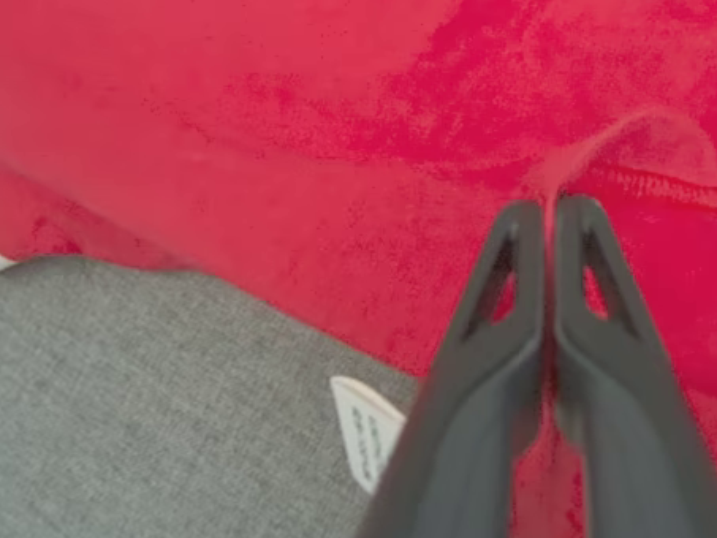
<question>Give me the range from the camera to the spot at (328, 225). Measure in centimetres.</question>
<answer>~17.9 cm</answer>
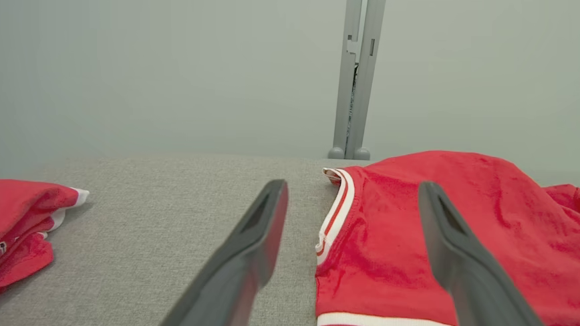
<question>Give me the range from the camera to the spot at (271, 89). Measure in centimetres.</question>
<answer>~74.9 cm</answer>
